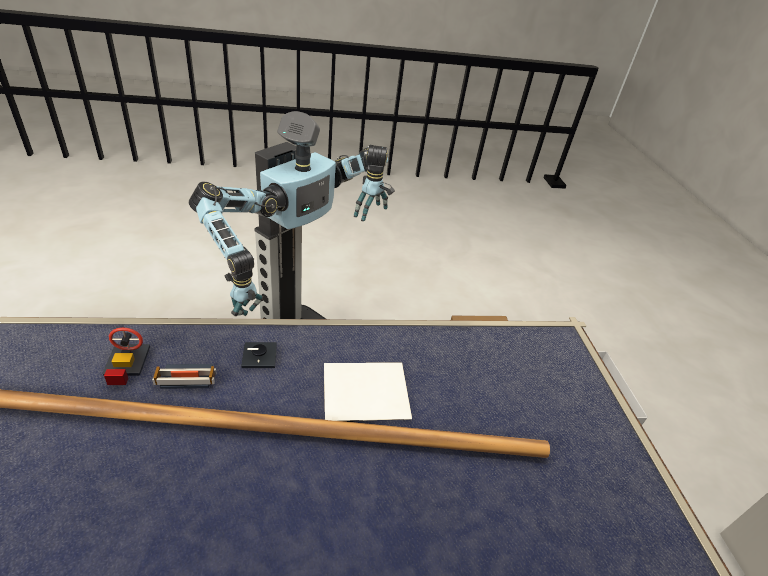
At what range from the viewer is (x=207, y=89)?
6.28m

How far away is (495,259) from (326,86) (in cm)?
395.8

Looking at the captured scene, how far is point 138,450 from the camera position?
1.50 m

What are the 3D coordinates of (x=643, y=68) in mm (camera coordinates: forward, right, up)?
(6253, 3314, 2803)

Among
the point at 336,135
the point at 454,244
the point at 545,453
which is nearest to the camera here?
the point at 545,453

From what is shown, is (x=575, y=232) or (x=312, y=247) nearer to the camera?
(x=312, y=247)

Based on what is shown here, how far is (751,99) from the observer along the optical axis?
4.71 meters

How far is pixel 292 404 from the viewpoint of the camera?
5.562ft

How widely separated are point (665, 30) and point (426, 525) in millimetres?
6688

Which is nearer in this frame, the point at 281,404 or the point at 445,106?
the point at 281,404

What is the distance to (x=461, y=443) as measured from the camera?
5.233ft

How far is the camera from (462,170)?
5.23m

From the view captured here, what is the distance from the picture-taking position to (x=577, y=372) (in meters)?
1.97

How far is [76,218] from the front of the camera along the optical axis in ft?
12.37

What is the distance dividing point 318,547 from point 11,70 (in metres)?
7.28

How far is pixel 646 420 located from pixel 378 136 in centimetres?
413.5

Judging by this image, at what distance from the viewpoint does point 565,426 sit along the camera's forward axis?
5.749 feet

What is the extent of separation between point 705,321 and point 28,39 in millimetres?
5650

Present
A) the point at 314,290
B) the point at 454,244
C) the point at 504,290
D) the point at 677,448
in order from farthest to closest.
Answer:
the point at 454,244 > the point at 504,290 > the point at 314,290 > the point at 677,448

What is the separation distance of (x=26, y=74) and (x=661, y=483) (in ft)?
24.90

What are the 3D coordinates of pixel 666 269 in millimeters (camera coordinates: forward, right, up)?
(4147, 2393, 157)

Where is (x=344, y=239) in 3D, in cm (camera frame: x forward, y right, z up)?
(395.7, -31.9, 39.2)

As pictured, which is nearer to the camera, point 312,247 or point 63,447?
point 63,447
